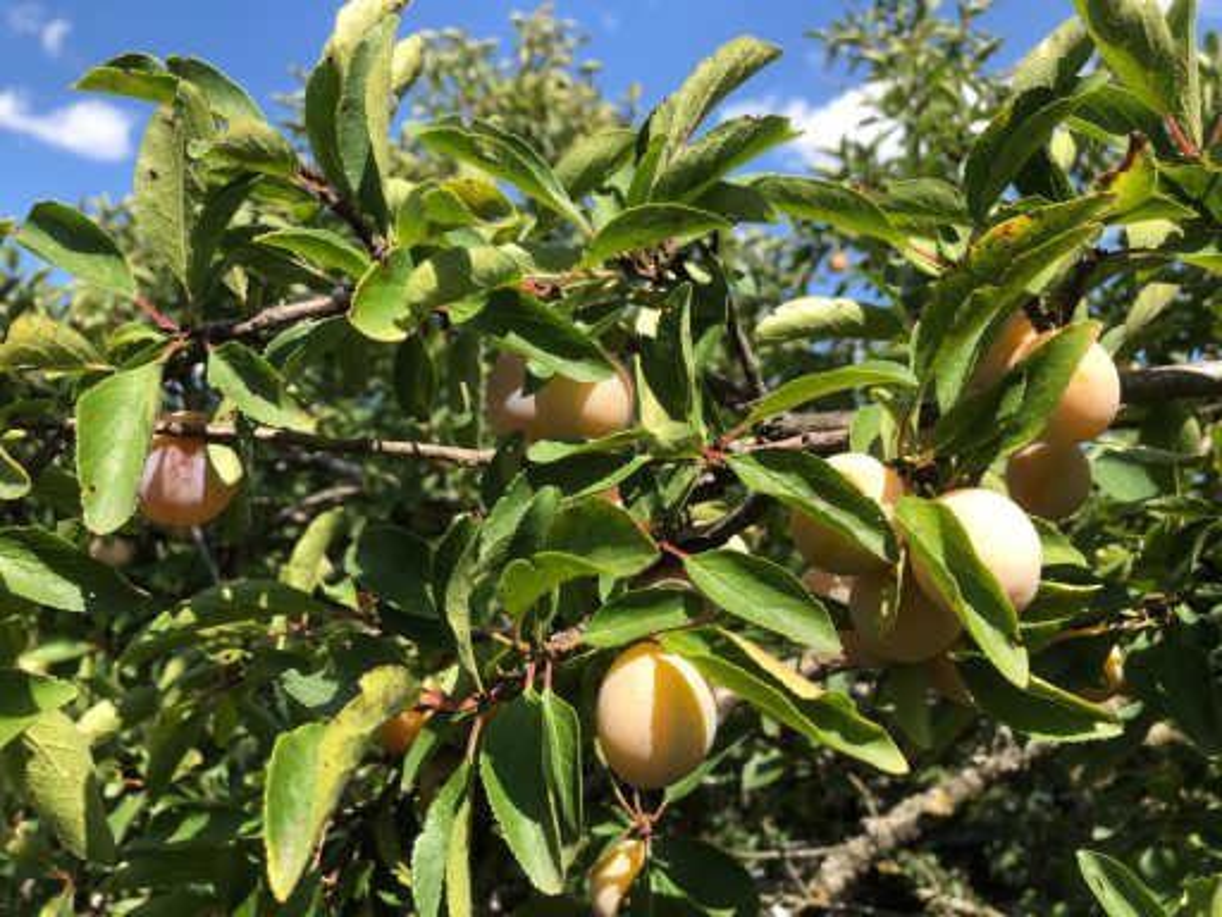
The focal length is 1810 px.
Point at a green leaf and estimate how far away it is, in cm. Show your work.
Pixel: (788, 696)
Opposite edges: (664, 634), (905, 765)
Span in pixels = √((905 − 664)² + (765 − 634)²) = 274 px
Real span ≈ 5.2 cm
Distance = focal length × real span / span in pixels = 1810 × 5.2 / 274 = 34.4 cm
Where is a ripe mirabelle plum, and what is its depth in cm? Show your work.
Pixel: (655, 717)
Opposite edges: (650, 643), (657, 789)
Span in pixels = √((657 − 650)² + (789 − 643)²) = 146 px
Real span ≈ 3.0 cm
Distance = focal length × real span / span in pixels = 1810 × 3.0 / 146 = 37.2 cm
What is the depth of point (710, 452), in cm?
38.6
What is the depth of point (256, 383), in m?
0.391
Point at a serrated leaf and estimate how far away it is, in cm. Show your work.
Pixel: (323, 772)
Opposite edges: (268, 877), (390, 667)
Span in pixels = √((390 − 268)² + (877 − 667)²) = 243 px
Real span ≈ 4.3 cm
Distance = focal length × real span / span in pixels = 1810 × 4.3 / 243 = 32.0 cm
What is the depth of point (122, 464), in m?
0.371
